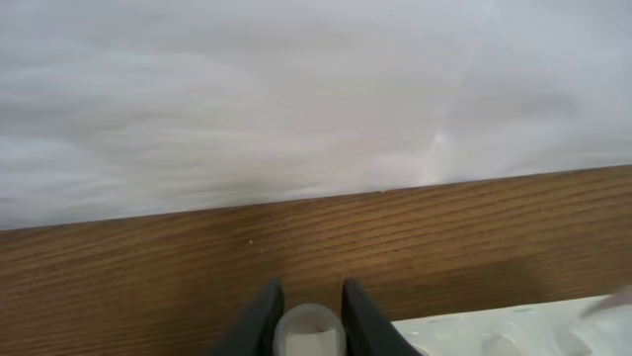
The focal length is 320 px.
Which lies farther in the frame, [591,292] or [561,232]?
[561,232]

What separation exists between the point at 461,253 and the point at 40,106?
0.978 ft

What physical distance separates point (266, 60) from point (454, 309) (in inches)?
7.80

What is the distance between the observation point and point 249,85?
199 mm

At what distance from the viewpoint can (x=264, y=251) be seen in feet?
0.792

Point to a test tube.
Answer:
[303, 331]

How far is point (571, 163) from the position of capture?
0.973ft

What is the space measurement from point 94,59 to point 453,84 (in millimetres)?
223

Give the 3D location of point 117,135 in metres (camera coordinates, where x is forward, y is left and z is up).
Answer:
(0.213, 0.129, 0.029)

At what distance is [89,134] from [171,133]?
0.172 ft

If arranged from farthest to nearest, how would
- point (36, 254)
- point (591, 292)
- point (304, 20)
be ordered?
point (36, 254)
point (591, 292)
point (304, 20)

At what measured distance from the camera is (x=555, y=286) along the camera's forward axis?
22.0 centimetres

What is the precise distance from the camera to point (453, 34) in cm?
19.4

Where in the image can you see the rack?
[513,327]

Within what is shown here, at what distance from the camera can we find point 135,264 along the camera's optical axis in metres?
0.234

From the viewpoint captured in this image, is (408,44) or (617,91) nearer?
(408,44)

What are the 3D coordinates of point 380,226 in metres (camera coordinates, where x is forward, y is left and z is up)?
(0.257, -0.057, -0.038)

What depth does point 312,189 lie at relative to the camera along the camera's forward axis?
0.897 feet

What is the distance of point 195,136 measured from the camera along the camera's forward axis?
0.222m
